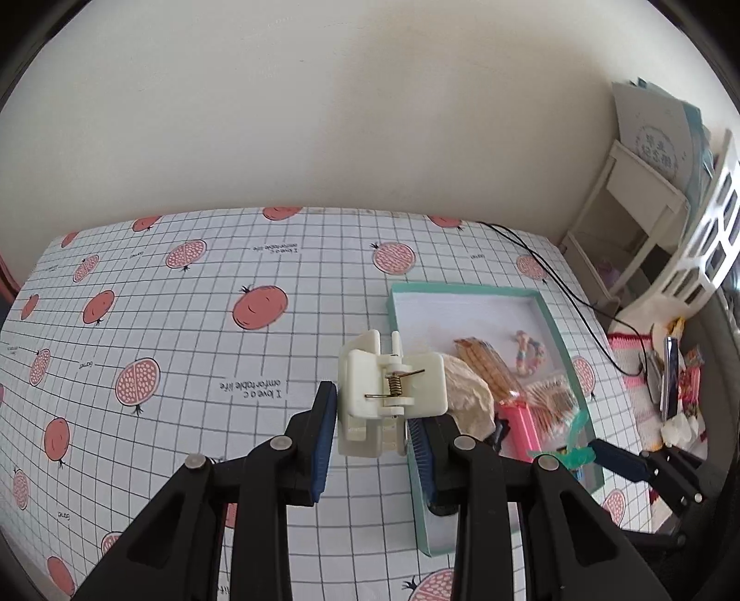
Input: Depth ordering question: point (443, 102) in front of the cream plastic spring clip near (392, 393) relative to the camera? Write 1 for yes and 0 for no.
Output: 0
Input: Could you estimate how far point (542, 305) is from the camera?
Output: ~34.9 cm.
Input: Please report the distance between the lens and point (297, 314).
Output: ~32.3 cm.
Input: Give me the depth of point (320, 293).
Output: ~34.5 cm.
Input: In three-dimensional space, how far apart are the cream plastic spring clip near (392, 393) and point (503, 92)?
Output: ~51.3 cm.
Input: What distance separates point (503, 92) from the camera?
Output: ~32.4 cm.
